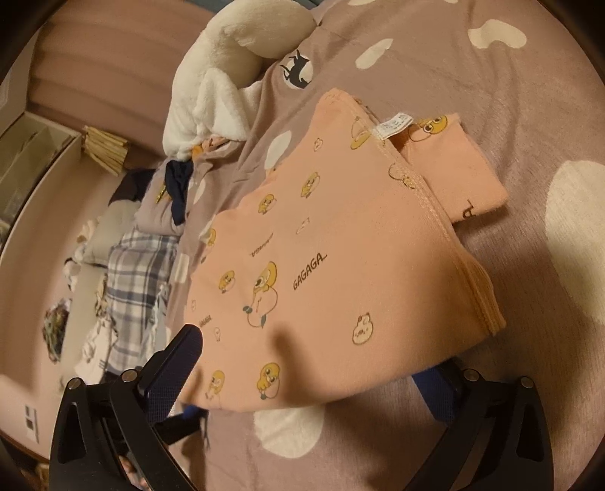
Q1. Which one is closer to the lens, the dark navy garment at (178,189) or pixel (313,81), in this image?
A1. Pixel (313,81)

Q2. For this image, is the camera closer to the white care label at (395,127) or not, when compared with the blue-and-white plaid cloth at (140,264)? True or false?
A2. True

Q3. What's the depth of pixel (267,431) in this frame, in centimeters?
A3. 12.3 cm

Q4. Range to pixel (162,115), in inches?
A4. 40.3 in

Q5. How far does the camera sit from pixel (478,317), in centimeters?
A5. 5.9 cm

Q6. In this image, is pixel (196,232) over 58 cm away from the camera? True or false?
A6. False

